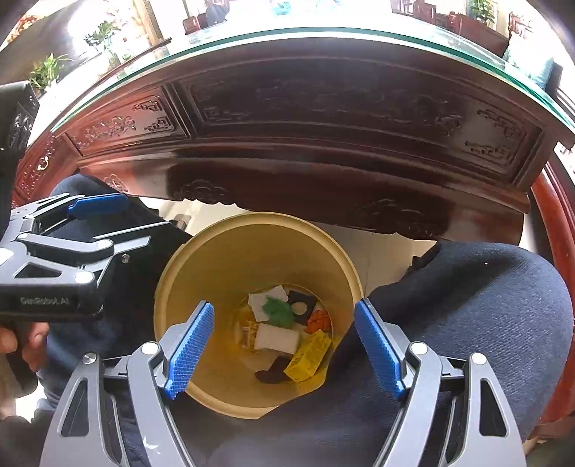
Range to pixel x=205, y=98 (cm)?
Maybe 22.6cm.
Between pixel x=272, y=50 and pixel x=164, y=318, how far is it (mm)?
Straight line: 350mm.
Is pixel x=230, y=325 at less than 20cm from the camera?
Nope
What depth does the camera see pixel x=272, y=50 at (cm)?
15.4cm.
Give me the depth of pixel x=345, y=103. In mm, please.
Looks like 193mm.
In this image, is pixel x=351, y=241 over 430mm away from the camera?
Yep
